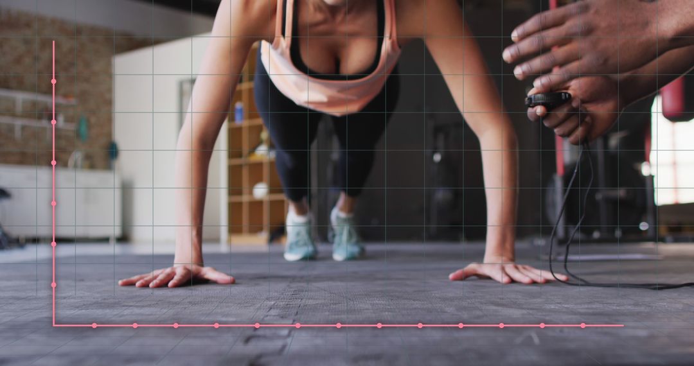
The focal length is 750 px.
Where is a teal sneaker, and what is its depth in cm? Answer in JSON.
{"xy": [345, 238], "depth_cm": 233.0}
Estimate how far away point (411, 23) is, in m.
1.841
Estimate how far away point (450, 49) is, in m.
1.826
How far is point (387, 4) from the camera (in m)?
1.824
